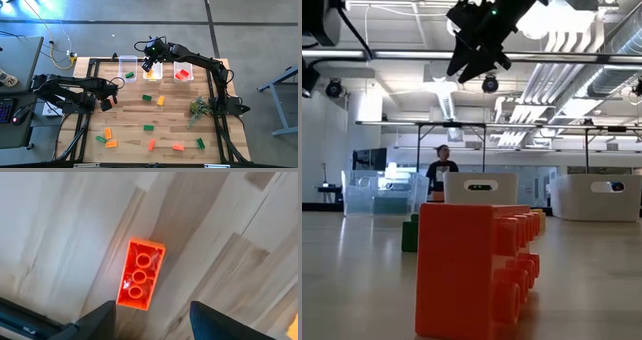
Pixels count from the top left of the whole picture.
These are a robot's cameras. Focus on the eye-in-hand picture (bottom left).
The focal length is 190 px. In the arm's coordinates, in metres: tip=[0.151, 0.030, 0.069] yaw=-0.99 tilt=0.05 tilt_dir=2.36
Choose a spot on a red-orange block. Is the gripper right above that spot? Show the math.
Red-orange block: at (140, 275)
Going straight down, the gripper lands at: (153, 272)
Gap right in the picture ≈ -0.012 m
Gap up in the picture ≈ -0.003 m
Picture right, in the arm's axes = (cos(yaw), sin(yaw)) = (cos(-0.99), sin(-0.99)) = (0.549, -0.836)
Picture up, in the arm's axes = (-sin(yaw), cos(yaw)) = (0.836, 0.549)
Move = gap right × picture right + gap up × picture up = -0.012 × (0.549, -0.836) + (-0.003) × (0.836, 0.549) = (-0.009, 0.008) m
Target = tip + move = (0.151, 0.030) + (-0.009, 0.008) = (0.142, 0.038) m
Length of the move = √((-0.009)² + 0.008²) = 0.012 m
Lined up (within 0.02 m)? 0.012 < 0.02, so yes
